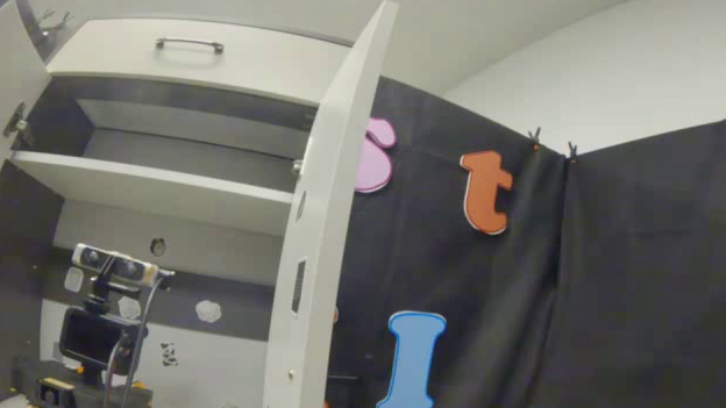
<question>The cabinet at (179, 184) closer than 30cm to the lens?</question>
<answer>No.</answer>
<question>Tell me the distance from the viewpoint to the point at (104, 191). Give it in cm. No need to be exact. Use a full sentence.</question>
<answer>Seen from the camera, the point at (104, 191) lies at a depth of 51cm.</answer>
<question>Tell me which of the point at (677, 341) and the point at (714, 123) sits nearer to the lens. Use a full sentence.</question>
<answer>In the comparison between the point at (677, 341) and the point at (714, 123), the closer to the camera is the point at (677, 341).</answer>
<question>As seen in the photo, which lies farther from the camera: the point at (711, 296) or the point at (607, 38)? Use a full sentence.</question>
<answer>In terms of distance to the camera, between the point at (711, 296) and the point at (607, 38) the larger belongs to the point at (607, 38).</answer>
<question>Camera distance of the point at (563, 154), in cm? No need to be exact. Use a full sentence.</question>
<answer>The range from the camera to the point at (563, 154) is 116cm.</answer>
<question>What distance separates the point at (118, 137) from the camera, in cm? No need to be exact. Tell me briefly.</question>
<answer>The point at (118, 137) appears at a camera distance of 65cm.</answer>
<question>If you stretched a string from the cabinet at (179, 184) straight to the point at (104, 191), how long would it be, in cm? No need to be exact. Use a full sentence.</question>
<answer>The distance of the cabinet at (179, 184) from the point at (104, 191) is about 20cm.</answer>
